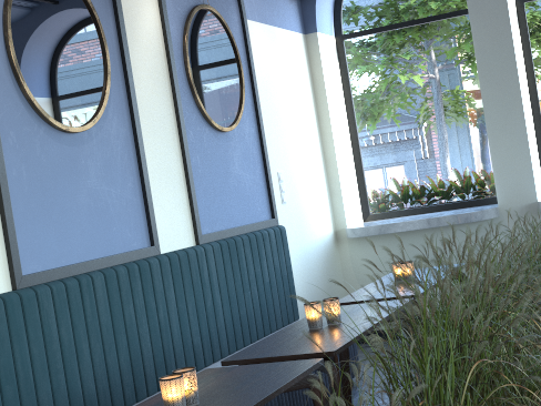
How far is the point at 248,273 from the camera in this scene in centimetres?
646

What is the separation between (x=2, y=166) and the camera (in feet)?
14.3

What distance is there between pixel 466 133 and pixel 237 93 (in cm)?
247

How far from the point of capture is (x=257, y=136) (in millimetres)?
7112

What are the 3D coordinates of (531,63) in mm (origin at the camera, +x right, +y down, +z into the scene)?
(2188, -1166, 8139)

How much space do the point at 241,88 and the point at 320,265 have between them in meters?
1.77

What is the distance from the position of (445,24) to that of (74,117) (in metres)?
4.39

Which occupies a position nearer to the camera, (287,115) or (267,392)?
(267,392)

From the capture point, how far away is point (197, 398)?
10.6ft

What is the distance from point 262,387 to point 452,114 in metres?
5.53

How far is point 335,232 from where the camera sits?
27.5ft

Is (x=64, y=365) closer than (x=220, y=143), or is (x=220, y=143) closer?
(x=64, y=365)

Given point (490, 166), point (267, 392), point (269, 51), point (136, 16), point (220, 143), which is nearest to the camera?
point (267, 392)

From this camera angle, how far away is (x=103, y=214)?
16.8ft

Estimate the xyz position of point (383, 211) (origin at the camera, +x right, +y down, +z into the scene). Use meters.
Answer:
(1.01, 0.07, 8.75)

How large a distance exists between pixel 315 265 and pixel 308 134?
1.10m

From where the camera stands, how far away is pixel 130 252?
5.25 metres

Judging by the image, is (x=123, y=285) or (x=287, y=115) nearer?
(x=123, y=285)

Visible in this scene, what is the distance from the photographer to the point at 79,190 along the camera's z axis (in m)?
4.94

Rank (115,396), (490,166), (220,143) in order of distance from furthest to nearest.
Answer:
(490,166)
(220,143)
(115,396)

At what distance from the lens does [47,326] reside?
4.42 m

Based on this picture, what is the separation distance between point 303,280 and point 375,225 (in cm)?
83

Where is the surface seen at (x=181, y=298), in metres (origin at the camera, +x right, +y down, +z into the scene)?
(-0.50, 0.54, 5.58)
